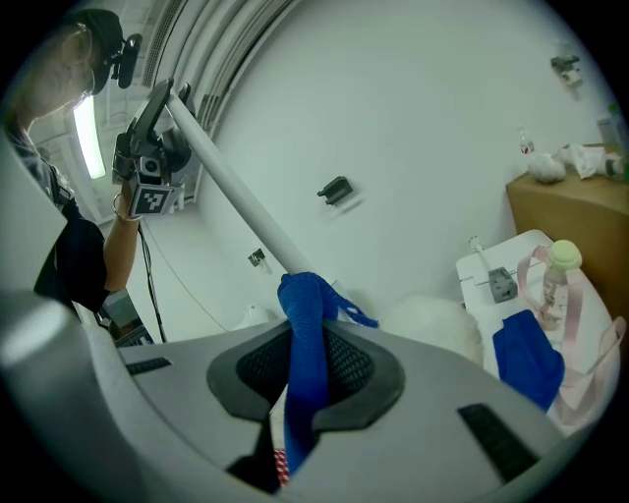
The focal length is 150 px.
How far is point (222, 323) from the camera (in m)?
1.883
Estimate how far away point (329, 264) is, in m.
1.116
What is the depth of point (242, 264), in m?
1.940
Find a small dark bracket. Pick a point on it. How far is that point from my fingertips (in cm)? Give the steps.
Where the fingertips would meet: pixel (301, 316), depth ~ 10.7 cm
Small dark bracket: pixel (336, 189), depth ~ 82.2 cm
Forward = object depth - fingertip depth = 82.2 - 10.7 = 71.5 cm
Right of the fingertips ~ 15.6 cm
Down from the fingertips ~ -38.8 cm
Total distance = sqrt(forward**2 + right**2 + down**2) = sqrt(71.5**2 + 15.6**2 + (-38.8)**2) = 82.8 cm
